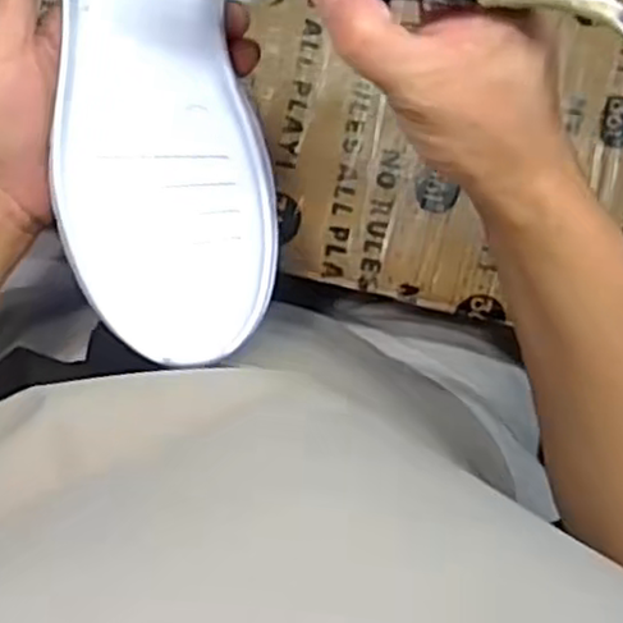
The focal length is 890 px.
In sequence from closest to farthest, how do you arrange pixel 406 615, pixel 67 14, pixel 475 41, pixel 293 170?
pixel 406 615 → pixel 475 41 → pixel 67 14 → pixel 293 170

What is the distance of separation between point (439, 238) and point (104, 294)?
0.809 feet

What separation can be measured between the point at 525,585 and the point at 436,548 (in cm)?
3.0

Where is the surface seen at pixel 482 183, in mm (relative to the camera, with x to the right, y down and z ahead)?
(64, -48, 334)

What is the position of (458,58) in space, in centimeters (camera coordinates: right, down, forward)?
(5.2, -8.9, 30.6)

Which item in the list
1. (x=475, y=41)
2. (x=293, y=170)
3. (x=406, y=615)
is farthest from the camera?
(x=293, y=170)

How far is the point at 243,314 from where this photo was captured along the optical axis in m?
0.403

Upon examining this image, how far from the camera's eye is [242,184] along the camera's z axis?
41.8cm

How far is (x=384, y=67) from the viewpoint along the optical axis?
305 millimetres

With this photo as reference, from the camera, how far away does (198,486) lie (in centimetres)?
31.1

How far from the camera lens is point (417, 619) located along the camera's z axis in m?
0.266

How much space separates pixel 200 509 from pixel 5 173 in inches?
7.74

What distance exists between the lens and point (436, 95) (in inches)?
12.18

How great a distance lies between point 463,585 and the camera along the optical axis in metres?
0.289

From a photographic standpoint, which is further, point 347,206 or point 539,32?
point 347,206

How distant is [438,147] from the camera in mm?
326

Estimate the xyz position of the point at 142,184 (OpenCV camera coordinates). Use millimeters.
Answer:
(-80, -60, 414)

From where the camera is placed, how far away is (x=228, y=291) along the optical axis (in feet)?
1.334

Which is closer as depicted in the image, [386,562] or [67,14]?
[386,562]

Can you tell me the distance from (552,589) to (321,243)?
0.303 m

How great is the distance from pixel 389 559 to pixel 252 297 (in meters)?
0.150

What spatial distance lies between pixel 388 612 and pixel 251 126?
0.229 m
